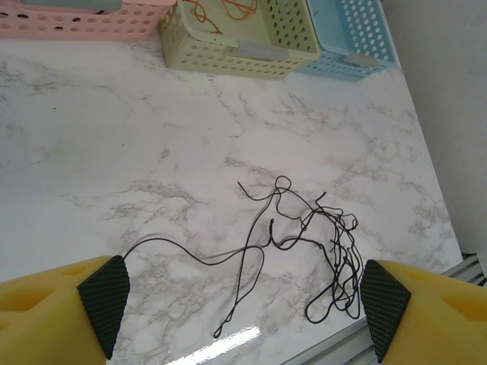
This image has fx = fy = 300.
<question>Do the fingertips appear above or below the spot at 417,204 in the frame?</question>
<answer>In the frame, the fingertips are below the spot at 417,204.</answer>
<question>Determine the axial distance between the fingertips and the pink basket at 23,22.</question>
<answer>9 inches along the approach axis.</answer>
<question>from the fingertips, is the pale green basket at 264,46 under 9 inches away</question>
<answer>no</answer>
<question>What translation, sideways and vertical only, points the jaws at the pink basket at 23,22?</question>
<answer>Jog 8 inches left and 3 inches up.</answer>
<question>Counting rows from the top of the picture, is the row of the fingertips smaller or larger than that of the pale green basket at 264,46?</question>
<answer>The row number is larger for the fingertips.</answer>
